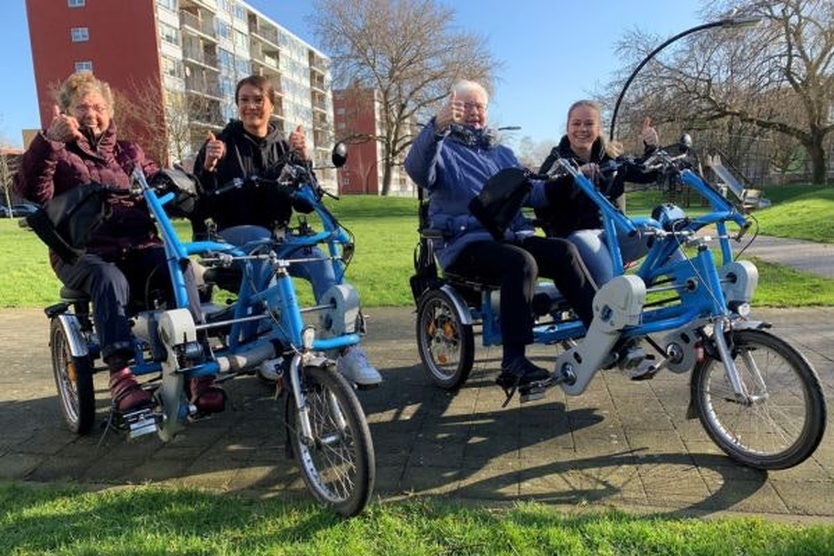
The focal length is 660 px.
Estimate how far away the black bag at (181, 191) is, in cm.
330.9
